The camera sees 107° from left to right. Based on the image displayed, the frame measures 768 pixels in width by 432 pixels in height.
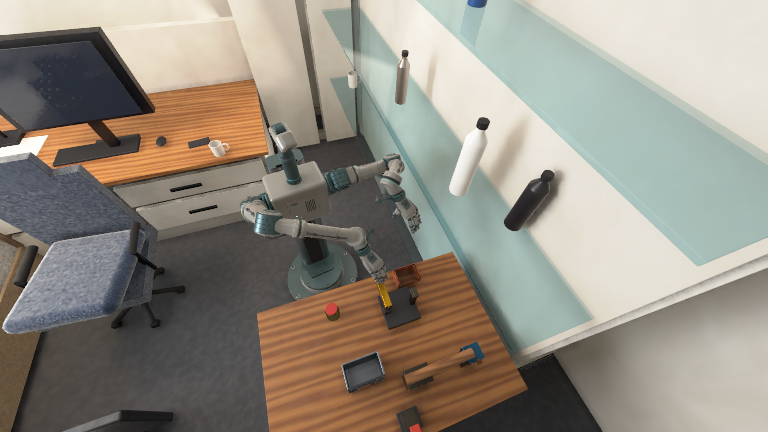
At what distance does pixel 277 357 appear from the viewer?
48.59 inches

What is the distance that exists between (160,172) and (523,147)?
2.116 meters

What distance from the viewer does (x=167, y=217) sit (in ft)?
7.234

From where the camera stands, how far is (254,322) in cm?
207.7

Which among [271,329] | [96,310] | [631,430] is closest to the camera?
[271,329]

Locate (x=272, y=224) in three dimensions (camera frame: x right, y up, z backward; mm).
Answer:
(-402, -31, -1039)

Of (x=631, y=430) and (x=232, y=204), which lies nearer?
(x=631, y=430)

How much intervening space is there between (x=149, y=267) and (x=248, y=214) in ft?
3.677

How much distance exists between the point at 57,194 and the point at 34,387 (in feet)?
4.293

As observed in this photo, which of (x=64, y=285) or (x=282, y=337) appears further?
(x=64, y=285)

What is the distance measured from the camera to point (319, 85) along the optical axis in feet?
8.749

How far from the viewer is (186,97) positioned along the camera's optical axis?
7.673 feet

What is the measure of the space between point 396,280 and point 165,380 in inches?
66.80

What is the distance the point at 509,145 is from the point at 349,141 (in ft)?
7.885

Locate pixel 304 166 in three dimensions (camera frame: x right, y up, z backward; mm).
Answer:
(-378, 235, -1370)

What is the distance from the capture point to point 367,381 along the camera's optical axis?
3.554 ft

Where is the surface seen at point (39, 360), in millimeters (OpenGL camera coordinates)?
(-2250, -944, -1883)

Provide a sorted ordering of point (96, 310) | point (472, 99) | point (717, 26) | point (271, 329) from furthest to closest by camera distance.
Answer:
point (96, 310) → point (271, 329) → point (472, 99) → point (717, 26)

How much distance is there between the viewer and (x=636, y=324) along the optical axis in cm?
140.9

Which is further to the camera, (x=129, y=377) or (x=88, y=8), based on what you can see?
(x=88, y=8)

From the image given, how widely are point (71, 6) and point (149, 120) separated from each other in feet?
3.306

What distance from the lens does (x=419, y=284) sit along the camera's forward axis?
1.452 metres

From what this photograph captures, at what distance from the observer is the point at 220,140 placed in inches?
81.15
